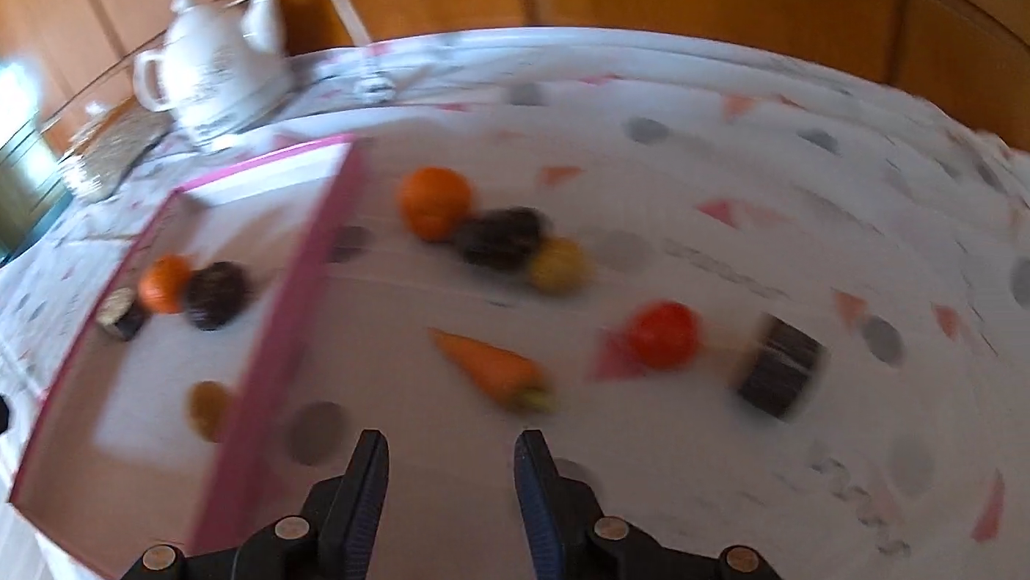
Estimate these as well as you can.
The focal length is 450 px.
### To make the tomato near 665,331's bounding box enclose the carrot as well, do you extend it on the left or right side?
left

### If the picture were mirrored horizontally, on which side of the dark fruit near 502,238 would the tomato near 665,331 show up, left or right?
left

